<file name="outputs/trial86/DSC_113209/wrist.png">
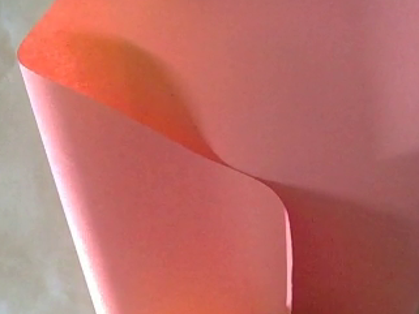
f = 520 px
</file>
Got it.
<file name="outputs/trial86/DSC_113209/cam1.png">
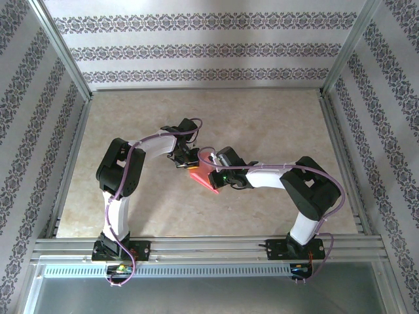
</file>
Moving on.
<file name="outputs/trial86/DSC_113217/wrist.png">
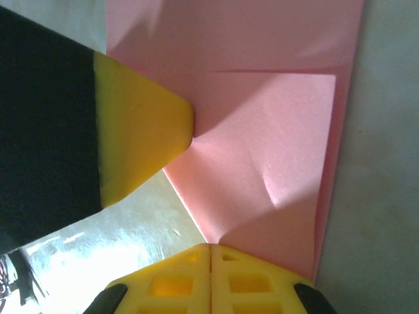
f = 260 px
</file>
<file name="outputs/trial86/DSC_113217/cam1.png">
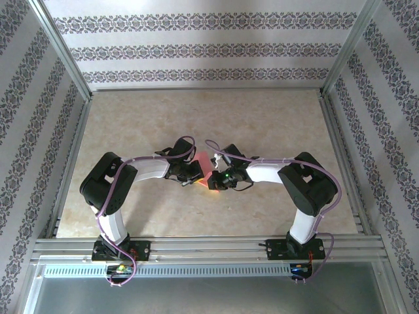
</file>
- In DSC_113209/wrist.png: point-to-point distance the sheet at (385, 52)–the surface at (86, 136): 68 millimeters
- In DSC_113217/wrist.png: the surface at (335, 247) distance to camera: 67 millimeters
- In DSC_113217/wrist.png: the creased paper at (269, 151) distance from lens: 73 millimeters
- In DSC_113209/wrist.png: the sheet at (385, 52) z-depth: 89 millimeters
